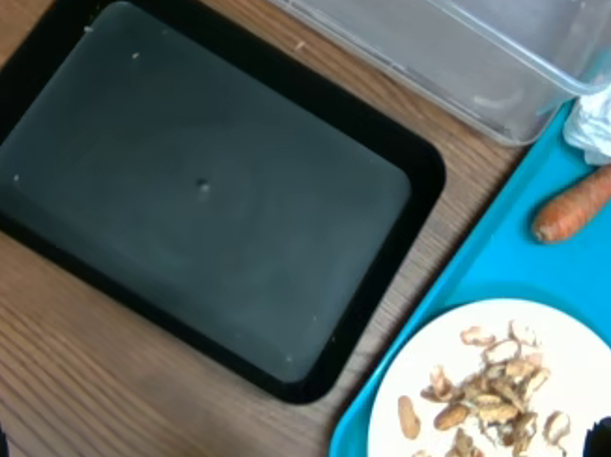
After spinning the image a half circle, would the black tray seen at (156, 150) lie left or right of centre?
right
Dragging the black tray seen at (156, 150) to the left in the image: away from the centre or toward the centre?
away from the centre
